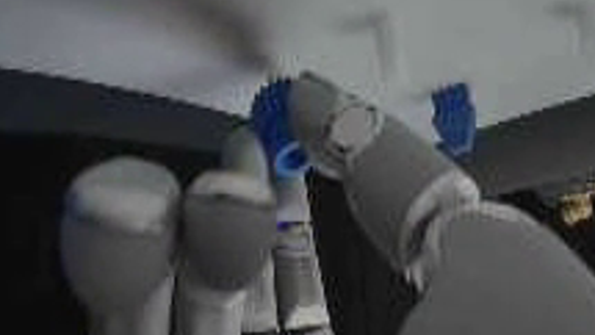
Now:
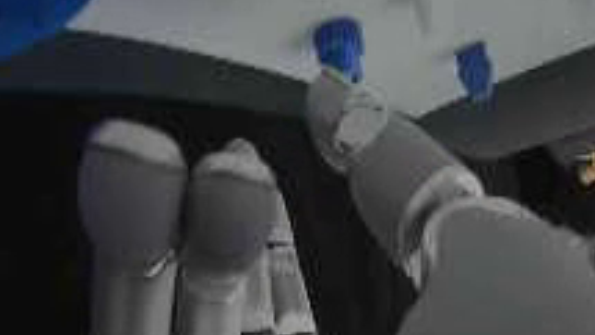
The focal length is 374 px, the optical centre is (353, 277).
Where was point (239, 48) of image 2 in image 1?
[154, 82]
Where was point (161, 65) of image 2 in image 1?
[73, 96]
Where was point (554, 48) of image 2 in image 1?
[550, 96]
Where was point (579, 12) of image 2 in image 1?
[585, 56]
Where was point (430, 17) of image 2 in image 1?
[393, 53]
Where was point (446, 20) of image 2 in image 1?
[415, 58]
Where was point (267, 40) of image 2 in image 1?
[187, 73]
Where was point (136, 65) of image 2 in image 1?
[44, 95]
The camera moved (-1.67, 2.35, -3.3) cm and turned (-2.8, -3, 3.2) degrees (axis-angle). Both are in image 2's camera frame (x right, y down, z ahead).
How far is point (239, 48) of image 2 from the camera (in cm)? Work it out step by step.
In image 1: (154, 82)
Lens distortion: too large to triangulate
Depth ≈ 14.6 cm
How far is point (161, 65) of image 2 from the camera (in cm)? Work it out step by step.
In image 1: (73, 96)
Lens distortion: too large to triangulate
Depth ≈ 15.2 cm
